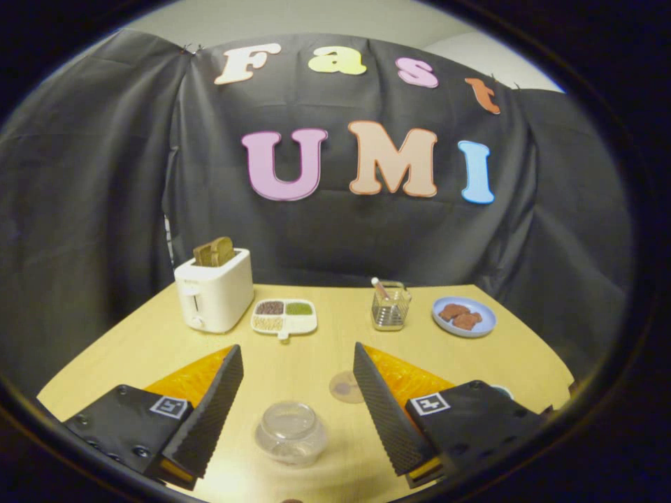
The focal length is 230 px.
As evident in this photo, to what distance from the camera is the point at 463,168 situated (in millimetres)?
769

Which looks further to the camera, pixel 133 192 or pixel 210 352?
pixel 133 192

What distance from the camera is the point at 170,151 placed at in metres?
0.566

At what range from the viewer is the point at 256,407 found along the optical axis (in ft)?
0.868

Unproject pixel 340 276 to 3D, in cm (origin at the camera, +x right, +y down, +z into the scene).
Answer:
(1.8, 10.4, 83.5)

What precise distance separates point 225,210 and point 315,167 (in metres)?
0.343

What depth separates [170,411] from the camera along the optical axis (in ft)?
0.151

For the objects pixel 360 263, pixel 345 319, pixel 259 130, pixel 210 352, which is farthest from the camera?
pixel 360 263

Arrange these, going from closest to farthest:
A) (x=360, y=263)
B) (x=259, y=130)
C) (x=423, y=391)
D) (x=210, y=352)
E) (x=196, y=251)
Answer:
(x=423, y=391)
(x=210, y=352)
(x=196, y=251)
(x=259, y=130)
(x=360, y=263)

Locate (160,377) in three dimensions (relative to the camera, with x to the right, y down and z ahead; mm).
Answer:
(-304, 261, 256)

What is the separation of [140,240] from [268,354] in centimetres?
57.1

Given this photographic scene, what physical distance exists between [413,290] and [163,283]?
0.869 metres

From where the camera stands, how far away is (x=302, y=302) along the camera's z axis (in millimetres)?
579

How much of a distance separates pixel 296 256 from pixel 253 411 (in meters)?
0.599

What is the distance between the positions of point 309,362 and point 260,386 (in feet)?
0.367

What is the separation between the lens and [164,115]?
488mm

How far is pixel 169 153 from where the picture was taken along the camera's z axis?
0.567 meters

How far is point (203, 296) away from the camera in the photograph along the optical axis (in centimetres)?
38.3

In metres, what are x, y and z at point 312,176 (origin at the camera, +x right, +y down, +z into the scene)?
(-0.070, -0.282, 0.709)

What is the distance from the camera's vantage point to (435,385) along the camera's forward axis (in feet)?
0.282

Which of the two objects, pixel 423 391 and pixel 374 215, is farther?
pixel 374 215

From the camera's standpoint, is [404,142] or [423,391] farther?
[404,142]

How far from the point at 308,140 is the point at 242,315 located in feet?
2.092
